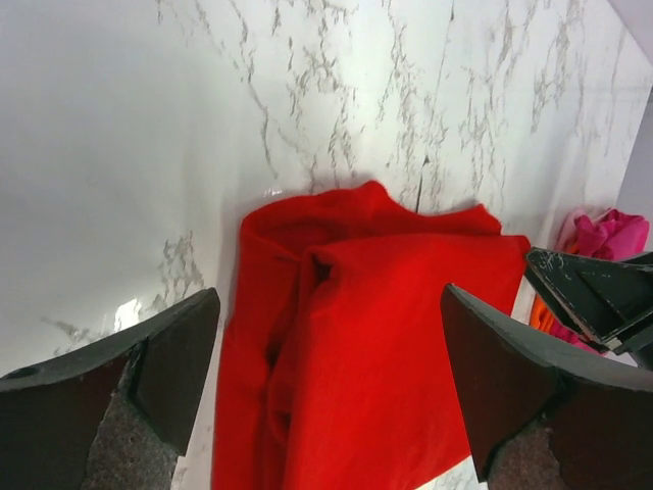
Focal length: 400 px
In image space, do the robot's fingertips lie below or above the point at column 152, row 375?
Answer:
above
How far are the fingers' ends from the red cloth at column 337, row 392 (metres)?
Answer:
0.06 metres
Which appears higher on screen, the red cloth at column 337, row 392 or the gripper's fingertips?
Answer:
the gripper's fingertips
